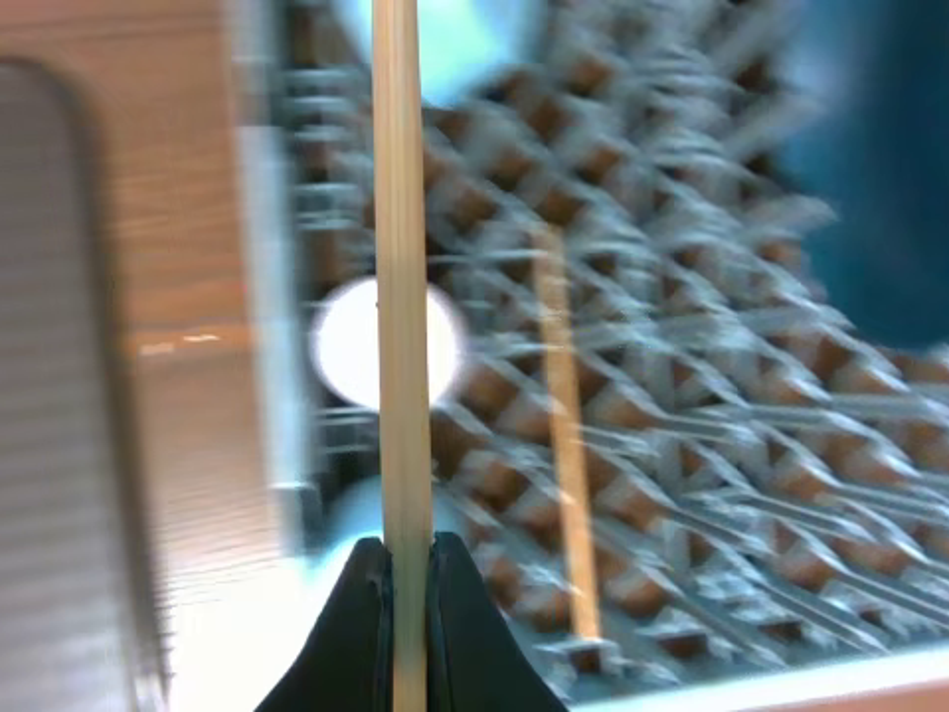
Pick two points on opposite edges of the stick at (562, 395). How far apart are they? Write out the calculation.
Real size: about 24.1 cm
Endpoints: (544, 228), (588, 637)
Size in the image = sqrt((588 - 544)^2 + (637 - 228)^2) = 411 px
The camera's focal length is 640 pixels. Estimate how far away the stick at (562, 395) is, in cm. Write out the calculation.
Depth = focal length * real size / size in the image = 640 * 24.1 / 411 = 37.5 cm
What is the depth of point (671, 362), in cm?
38.0
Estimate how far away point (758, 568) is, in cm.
38.1
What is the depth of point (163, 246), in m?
0.37
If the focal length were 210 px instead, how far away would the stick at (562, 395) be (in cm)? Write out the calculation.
Depth = focal length * real size / size in the image = 210 * 24.1 / 411 = 12.3 cm
